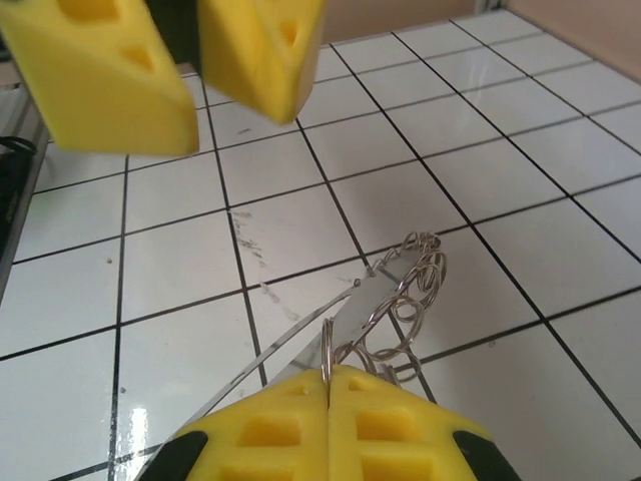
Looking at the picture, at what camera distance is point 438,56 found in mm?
551

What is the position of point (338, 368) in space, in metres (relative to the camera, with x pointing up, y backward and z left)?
(-0.028, -0.089, -0.004)

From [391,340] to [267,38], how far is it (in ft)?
0.753

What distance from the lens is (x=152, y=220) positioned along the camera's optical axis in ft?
1.237

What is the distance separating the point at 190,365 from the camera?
10.95 inches

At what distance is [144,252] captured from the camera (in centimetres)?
35.2

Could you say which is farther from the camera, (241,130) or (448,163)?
(241,130)

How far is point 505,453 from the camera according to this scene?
22.7 centimetres

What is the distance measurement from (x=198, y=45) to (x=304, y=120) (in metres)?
0.355

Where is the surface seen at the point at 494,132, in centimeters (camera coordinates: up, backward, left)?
(12.1, -42.7, -18.9)

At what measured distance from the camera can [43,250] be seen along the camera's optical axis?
0.363 meters

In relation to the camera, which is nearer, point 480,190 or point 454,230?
point 454,230

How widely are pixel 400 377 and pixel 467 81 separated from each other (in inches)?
15.86

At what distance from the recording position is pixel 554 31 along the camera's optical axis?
58.0 cm

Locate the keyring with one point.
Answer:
(401, 301)

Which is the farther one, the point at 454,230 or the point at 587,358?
the point at 454,230

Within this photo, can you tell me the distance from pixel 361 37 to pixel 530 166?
36.8cm

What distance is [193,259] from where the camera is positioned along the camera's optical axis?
0.342 meters
